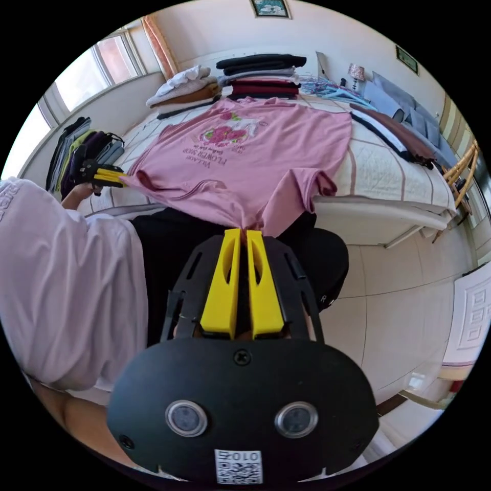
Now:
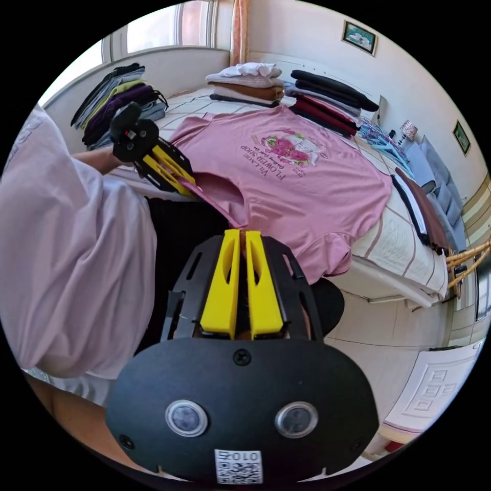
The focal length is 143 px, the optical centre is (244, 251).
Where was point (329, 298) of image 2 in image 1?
[315, 246]
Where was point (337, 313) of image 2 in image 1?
[332, 260]
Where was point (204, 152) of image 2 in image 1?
[158, 165]
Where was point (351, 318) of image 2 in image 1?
[372, 272]
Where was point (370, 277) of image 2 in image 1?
[367, 217]
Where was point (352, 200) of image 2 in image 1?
[305, 144]
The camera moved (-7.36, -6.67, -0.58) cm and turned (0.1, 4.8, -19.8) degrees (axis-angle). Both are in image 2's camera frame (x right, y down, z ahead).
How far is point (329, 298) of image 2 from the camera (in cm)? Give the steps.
Same point in image 1: (315, 246)
Lens distortion: too large to triangulate
Depth by eye ~ 26.2 cm
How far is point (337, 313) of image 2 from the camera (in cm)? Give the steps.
Same point in image 1: (332, 260)
Lens distortion: too large to triangulate
Depth by eye ~ 25.8 cm
